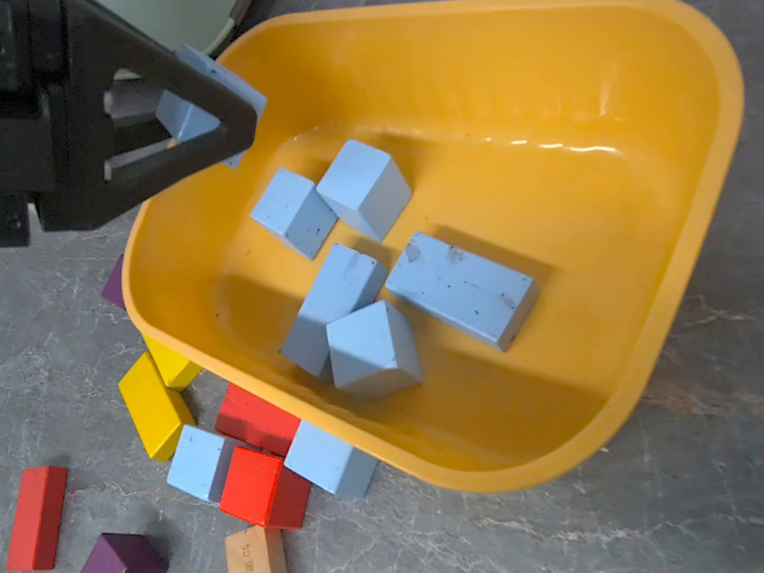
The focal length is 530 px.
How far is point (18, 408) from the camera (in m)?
0.408
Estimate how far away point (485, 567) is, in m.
0.209
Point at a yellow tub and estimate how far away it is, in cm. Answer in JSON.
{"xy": [722, 134], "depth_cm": 14.7}
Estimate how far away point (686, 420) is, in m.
0.189
